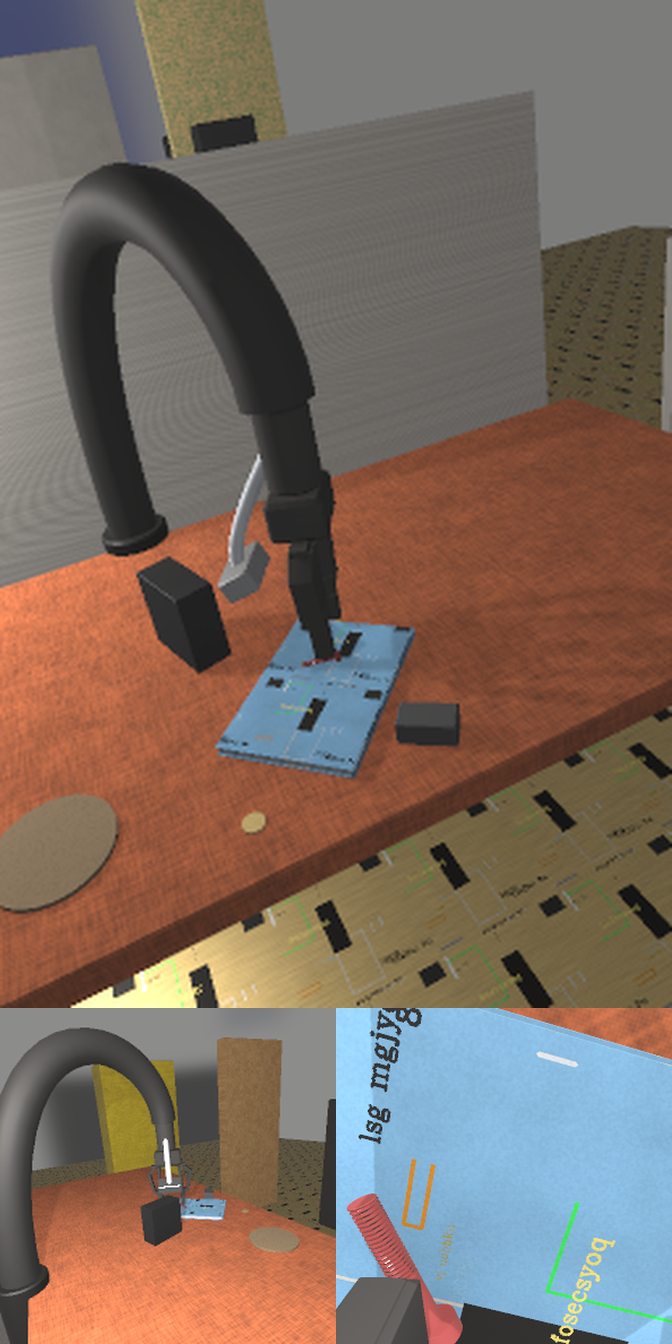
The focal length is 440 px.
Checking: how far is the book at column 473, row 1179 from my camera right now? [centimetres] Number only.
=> 8.8
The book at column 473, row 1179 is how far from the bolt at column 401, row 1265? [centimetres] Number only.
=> 2.2
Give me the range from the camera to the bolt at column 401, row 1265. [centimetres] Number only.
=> 9.0
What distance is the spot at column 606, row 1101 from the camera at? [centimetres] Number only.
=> 7.8
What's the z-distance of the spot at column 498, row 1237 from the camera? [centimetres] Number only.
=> 9.3
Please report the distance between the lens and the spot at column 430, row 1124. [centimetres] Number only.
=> 8.5
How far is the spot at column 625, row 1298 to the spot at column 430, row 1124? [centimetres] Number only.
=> 5.6
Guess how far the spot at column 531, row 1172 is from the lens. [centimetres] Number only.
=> 8.6
